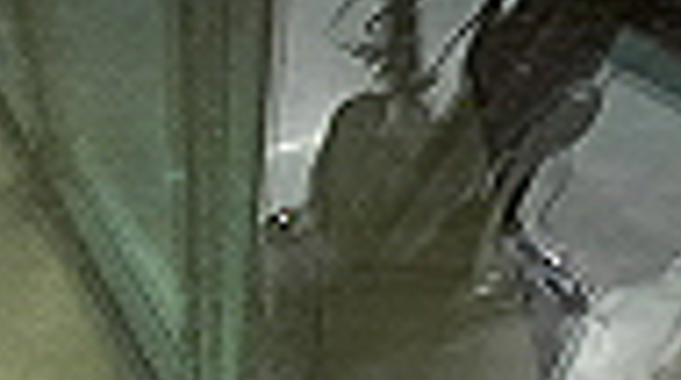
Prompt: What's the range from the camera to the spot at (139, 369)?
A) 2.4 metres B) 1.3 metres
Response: B)

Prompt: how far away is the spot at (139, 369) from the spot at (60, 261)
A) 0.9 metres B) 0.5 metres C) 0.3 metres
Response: C)

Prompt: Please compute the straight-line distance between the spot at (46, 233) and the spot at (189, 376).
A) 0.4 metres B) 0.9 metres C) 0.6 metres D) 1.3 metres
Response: C)

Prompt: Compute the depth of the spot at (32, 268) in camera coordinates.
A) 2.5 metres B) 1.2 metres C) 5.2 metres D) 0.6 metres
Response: B)

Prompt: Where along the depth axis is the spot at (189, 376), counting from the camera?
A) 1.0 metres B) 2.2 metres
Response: A)

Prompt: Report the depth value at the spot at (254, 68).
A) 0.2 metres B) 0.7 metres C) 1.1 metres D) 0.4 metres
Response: B)

